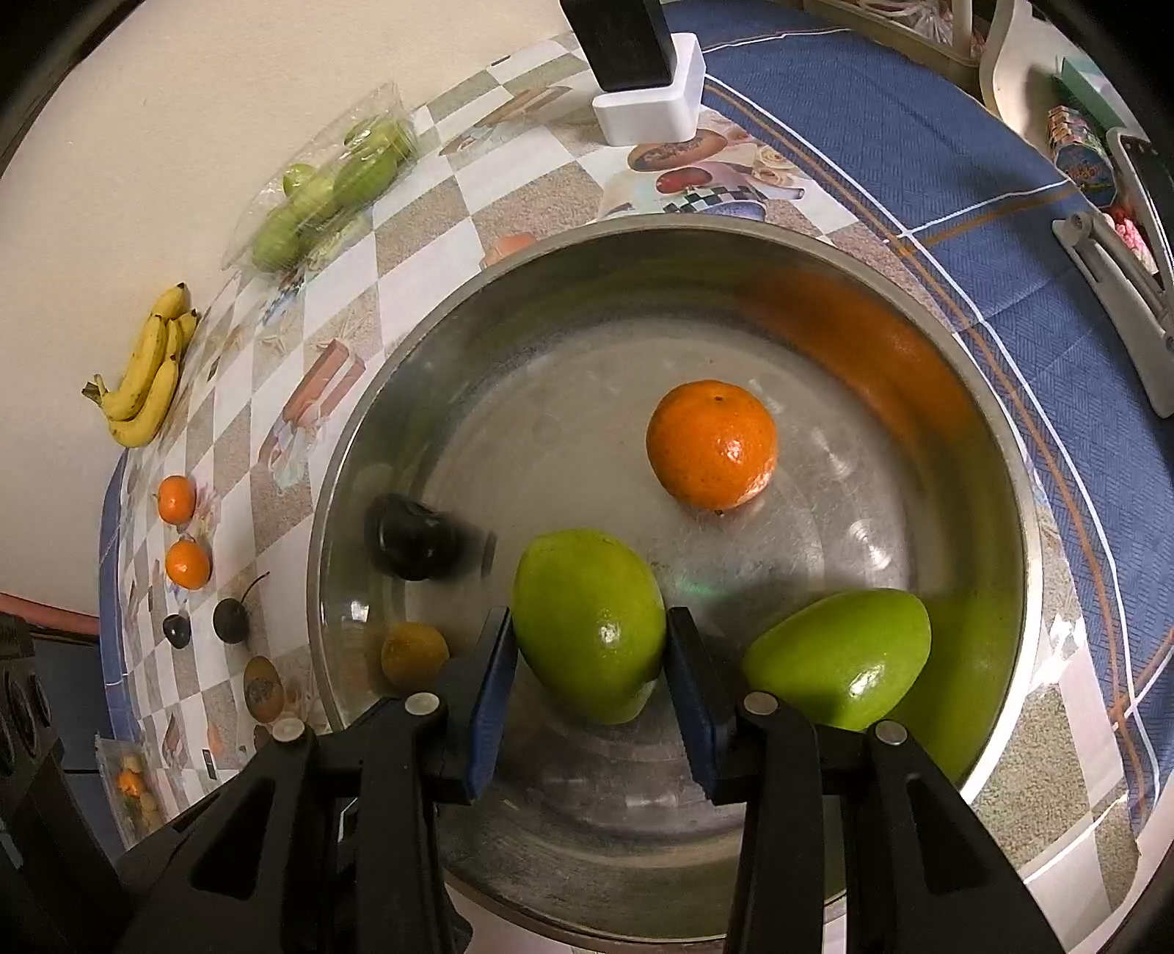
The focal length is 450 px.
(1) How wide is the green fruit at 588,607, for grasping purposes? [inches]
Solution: 1.5in
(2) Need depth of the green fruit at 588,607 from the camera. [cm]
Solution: 10.2cm
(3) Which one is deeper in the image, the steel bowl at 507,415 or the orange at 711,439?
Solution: the steel bowl
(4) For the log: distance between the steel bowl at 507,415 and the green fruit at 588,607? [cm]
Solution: 9.1cm
